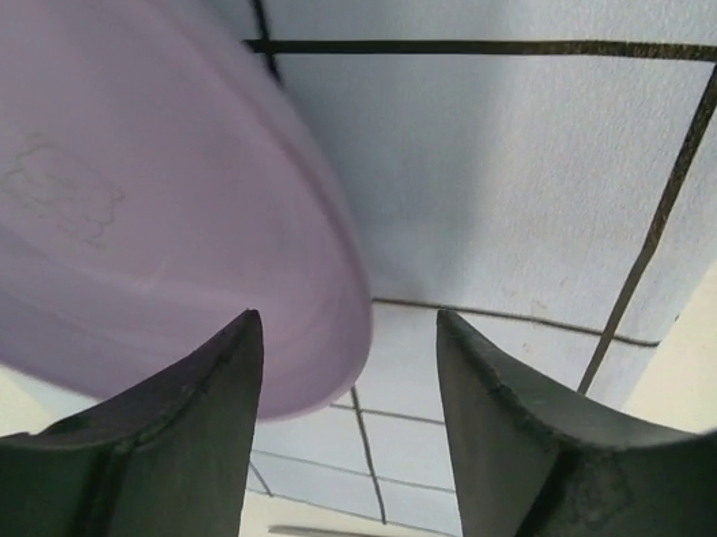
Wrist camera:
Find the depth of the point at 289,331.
17.4 cm
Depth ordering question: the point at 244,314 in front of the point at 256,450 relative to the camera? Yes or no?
yes
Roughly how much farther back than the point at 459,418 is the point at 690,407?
5.2 cm
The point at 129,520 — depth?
6.3 cm
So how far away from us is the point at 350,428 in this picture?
25.1 cm
